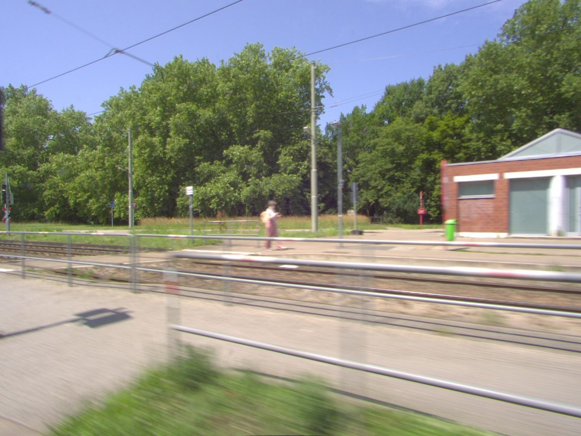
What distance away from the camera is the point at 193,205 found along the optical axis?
41.1 meters

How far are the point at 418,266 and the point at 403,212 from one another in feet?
102

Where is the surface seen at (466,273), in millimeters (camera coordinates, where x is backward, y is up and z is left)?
(-8514, -1261, -4161)

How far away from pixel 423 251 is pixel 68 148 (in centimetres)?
7395

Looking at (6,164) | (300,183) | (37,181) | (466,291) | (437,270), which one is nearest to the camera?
(466,291)

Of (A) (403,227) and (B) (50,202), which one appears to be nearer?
(A) (403,227)

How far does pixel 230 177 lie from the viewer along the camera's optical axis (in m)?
42.6

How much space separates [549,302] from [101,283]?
8.02 metres

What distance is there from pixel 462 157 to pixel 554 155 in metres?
23.8

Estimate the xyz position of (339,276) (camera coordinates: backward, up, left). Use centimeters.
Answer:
(-843, -134, -115)

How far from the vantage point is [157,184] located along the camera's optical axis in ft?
144

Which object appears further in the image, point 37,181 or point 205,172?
point 37,181

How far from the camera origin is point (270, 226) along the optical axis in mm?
12879

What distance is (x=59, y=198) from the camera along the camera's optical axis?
62527mm

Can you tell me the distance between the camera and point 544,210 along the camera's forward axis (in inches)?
600

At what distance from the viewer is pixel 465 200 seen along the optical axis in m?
16.7

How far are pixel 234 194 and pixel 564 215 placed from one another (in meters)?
32.1

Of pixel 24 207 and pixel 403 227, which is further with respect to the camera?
pixel 24 207

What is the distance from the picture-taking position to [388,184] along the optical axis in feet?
137

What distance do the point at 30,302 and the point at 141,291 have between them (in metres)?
1.86

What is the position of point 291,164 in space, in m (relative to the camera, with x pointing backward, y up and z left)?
(-43.52, 6.25, -0.14)

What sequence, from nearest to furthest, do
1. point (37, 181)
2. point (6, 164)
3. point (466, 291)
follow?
point (466, 291) < point (6, 164) < point (37, 181)

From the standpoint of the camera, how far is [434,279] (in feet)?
24.4
